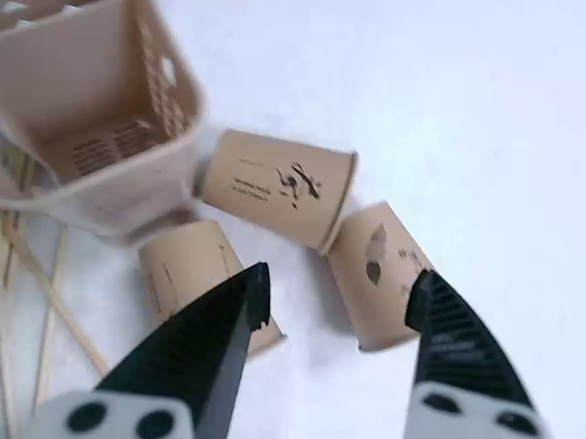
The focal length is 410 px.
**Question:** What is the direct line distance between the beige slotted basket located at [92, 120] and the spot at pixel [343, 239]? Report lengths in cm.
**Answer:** 18.1 cm.

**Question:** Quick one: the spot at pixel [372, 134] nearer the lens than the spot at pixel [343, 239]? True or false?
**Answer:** False.

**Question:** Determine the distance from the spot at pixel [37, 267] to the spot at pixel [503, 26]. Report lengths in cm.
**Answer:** 41.6 cm.

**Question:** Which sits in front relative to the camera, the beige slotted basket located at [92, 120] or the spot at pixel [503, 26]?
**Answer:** The beige slotted basket located at [92, 120].

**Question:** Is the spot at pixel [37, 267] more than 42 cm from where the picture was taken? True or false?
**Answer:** False.

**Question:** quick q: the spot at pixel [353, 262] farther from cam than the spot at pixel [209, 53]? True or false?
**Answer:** False.

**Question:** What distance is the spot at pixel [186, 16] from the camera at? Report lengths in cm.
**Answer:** 30.8 cm.

